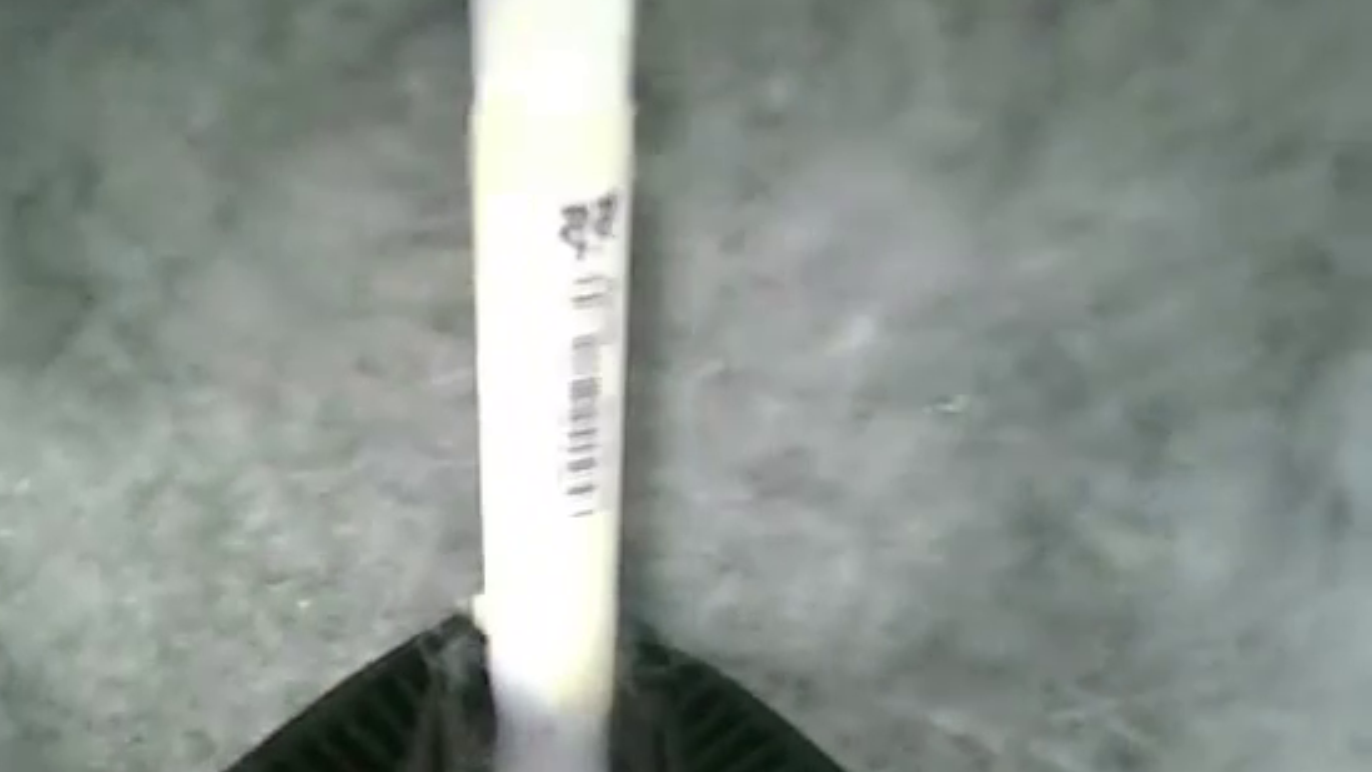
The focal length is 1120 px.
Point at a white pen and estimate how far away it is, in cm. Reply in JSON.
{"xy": [553, 251], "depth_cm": 8.3}
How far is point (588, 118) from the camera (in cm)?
7.8
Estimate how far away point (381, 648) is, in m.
0.114
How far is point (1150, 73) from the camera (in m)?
0.083
